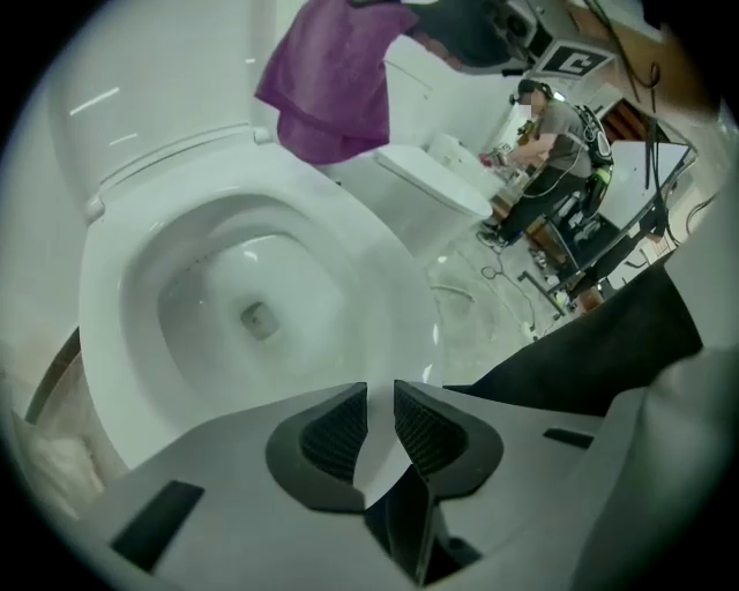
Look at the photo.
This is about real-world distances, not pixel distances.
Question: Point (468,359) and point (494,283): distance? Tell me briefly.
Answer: Looks like 637 millimeters.

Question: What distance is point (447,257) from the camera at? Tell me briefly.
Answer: Depth: 1016 millimeters.

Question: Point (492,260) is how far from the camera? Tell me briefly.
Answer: Close to 1202 millimeters.

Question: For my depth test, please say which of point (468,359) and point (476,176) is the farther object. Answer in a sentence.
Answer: My answer is point (476,176).

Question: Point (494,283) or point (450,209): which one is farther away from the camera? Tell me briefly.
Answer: Point (494,283).

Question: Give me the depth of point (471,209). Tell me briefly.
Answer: 486 millimeters or so.

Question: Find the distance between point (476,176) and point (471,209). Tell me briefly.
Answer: Close to 979 millimeters.

